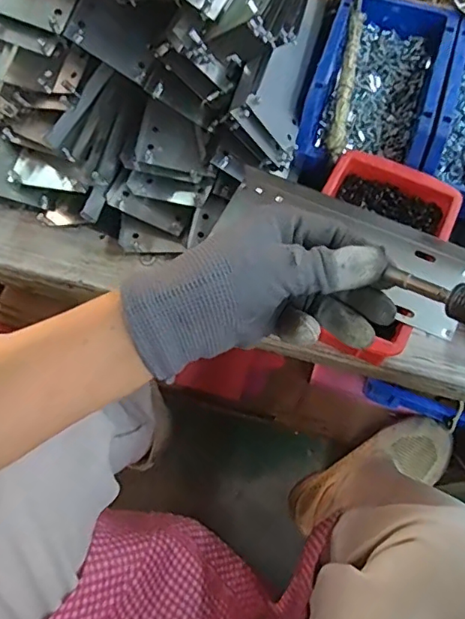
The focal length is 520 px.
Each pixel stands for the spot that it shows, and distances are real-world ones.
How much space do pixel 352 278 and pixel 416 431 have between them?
0.479 m

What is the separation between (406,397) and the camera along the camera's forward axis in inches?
26.42

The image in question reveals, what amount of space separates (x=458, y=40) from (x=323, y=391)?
48.5 centimetres

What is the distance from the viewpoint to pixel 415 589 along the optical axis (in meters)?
0.288

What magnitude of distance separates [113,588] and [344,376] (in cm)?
41.8

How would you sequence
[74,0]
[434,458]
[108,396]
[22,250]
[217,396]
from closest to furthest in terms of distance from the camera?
[108,396] → [74,0] → [22,250] → [434,458] → [217,396]

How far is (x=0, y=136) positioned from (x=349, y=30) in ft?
0.959

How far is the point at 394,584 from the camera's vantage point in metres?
0.301

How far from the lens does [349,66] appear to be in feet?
1.343

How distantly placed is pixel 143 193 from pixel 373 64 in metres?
0.237

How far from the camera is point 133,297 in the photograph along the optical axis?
0.265 meters

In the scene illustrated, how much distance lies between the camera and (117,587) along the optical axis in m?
0.431

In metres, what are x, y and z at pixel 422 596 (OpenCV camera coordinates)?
(0.104, 0.156, 0.283)

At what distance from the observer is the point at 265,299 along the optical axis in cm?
27.6

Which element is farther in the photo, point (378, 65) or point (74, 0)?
point (378, 65)

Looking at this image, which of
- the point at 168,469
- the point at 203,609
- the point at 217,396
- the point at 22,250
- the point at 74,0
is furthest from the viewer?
the point at 168,469

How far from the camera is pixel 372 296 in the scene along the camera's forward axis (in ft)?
0.951

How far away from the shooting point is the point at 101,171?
40.0cm

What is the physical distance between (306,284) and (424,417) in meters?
0.502

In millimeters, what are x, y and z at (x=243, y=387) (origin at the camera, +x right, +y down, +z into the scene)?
(18, 111, 763)

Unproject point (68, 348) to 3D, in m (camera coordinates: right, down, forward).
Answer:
(-0.082, 0.019, 0.277)

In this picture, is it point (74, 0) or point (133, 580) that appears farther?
point (133, 580)

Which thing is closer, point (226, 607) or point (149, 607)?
point (149, 607)
